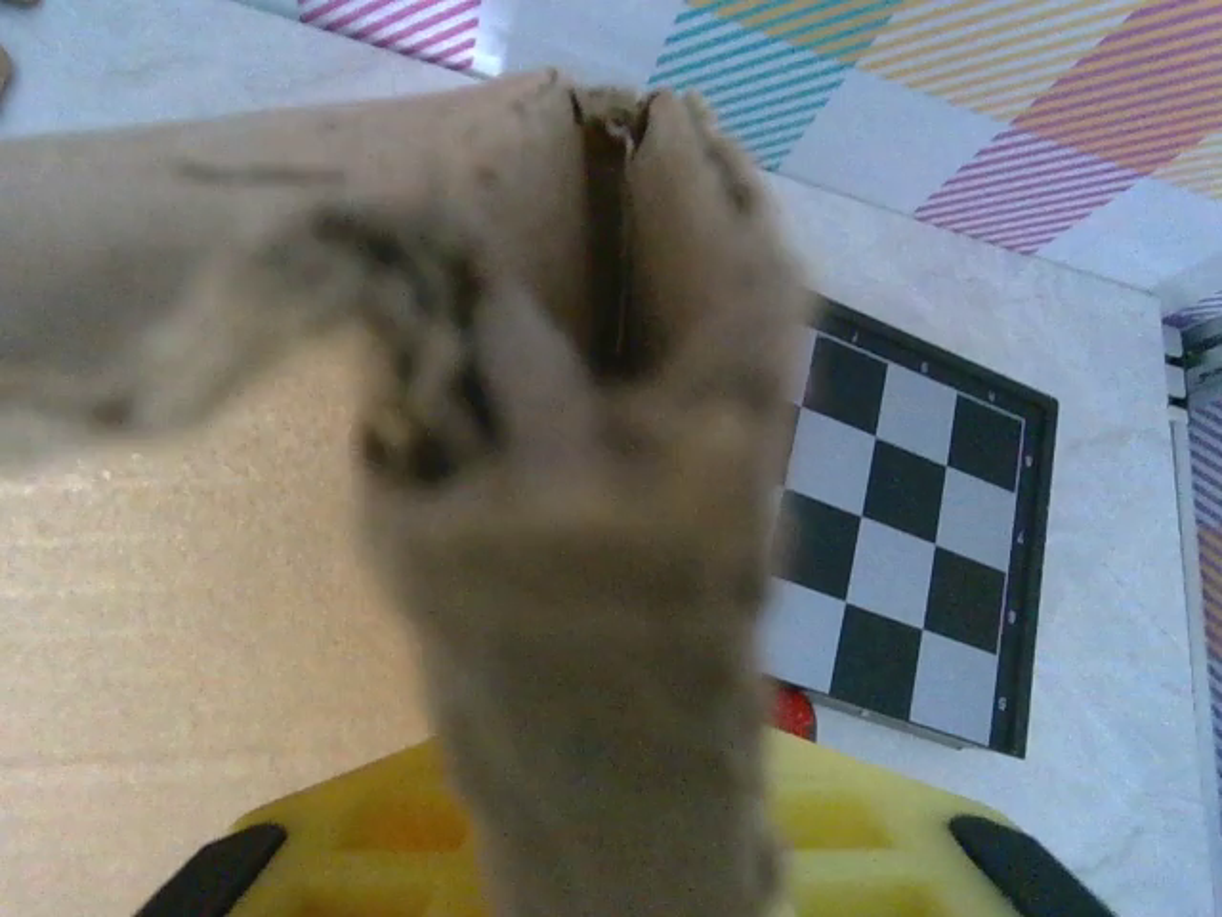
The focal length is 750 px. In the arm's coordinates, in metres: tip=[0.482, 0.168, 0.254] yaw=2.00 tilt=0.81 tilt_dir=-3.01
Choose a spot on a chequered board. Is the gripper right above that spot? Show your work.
Chequered board: at (913, 501)
Where the gripper would land: (443, 715)
Offset right in the picture ≈ 0.204 m
Offset up in the picture ≈ 0.092 m
Picture right, in the arm's axes = (cos(yaw), sin(yaw)) = (cos(2.00), sin(2.00)) = (-0.416, 0.909)
Picture up, in the arm's axes = (-sin(yaw), cos(yaw)) = (-0.909, -0.416)
Move = offset right · picture right + offset up · picture up = 0.204 · (-0.416, 0.909) + 0.092 · (-0.909, -0.416) = (-0.168, 0.147) m
Target = tip + move = (0.482, 0.168) + (-0.168, 0.147) = (0.314, 0.315) m
Length of the move = √((-0.168)² + 0.147²) = 0.223 m
Lined up (within 0.02 m)? 0.223 ≥ 0.02, so no
